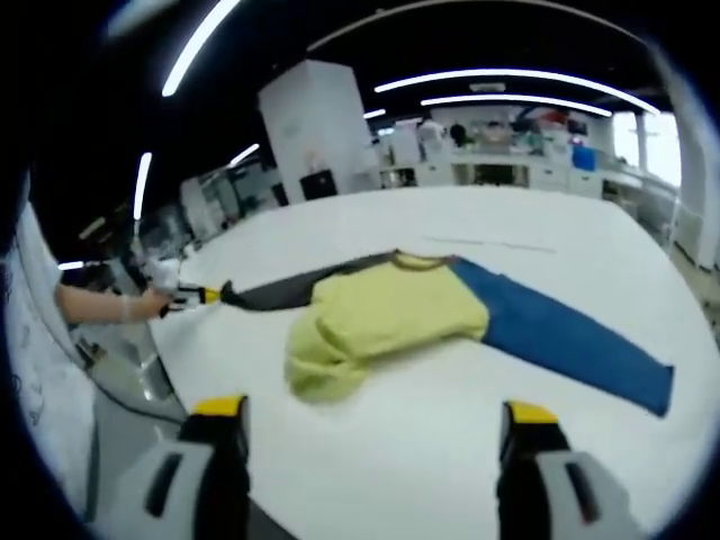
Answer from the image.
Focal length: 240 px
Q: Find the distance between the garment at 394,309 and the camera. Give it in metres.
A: 0.33 m
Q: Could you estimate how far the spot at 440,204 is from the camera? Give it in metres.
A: 0.76 m
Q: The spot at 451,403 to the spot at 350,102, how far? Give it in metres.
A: 3.58 m
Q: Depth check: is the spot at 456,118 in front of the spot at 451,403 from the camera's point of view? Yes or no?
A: no
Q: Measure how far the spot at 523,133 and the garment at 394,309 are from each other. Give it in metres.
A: 6.38 m
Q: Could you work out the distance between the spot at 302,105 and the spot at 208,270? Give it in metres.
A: 2.56 m
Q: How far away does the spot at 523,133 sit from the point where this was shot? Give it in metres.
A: 3.84 m
